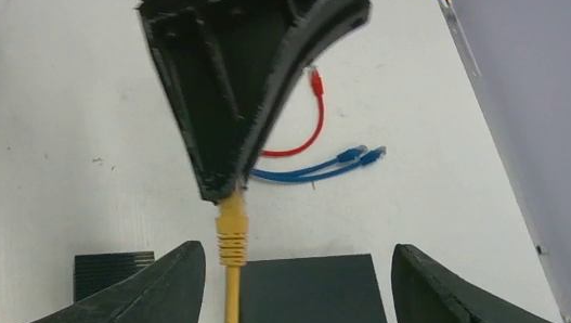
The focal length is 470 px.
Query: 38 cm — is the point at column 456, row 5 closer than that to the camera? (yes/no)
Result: no
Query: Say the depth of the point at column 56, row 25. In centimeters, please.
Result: I'd estimate 52.8 cm.
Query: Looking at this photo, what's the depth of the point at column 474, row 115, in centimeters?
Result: Around 76.3 cm.
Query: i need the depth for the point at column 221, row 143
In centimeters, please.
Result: Maybe 20.8 cm.
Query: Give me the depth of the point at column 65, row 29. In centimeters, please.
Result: Around 52.9 cm.
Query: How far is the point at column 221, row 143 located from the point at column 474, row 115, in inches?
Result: Around 25.7 in.
